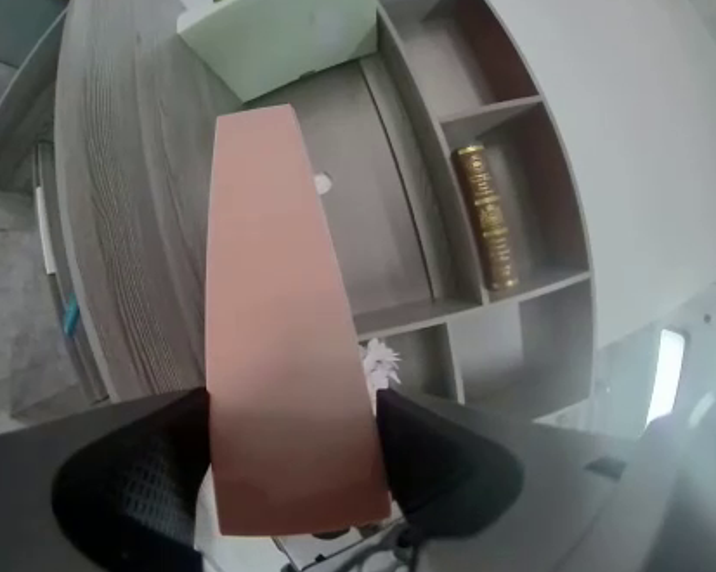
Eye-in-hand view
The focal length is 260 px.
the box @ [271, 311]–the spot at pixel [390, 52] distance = 55.1 cm
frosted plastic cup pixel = no frosted plastic cup visible
